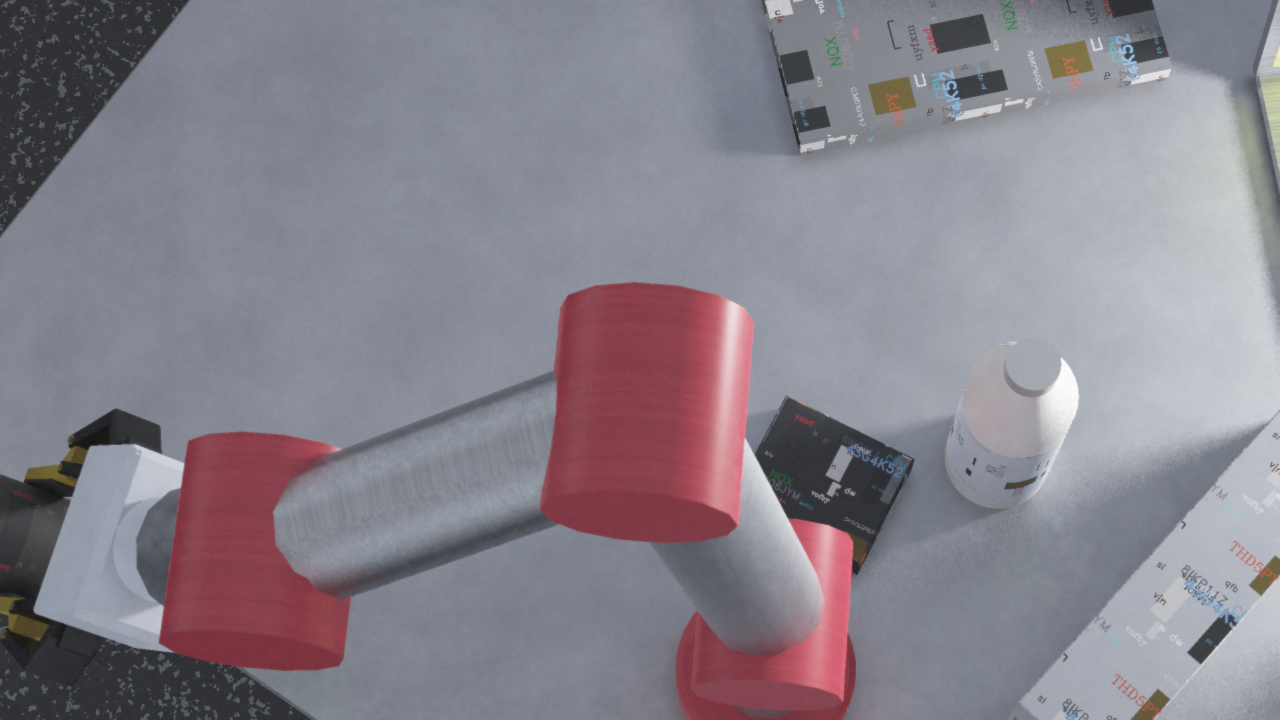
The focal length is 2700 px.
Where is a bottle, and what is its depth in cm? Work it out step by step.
Pixel: (1010, 423)
Endpoints: (960, 399), (1061, 444)
Span in the image = √((1061 − 960)² + (444 − 399)²) = 111 px
Physical span ≈ 6.1 cm
Depth = focal length × physical span / span in the image = 2700 × 6.1 / 111 = 148.4 cm
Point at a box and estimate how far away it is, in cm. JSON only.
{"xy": [832, 474], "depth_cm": 159.8}
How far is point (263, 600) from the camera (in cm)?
112.2
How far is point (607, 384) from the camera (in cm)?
106.4
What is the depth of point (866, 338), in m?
1.653
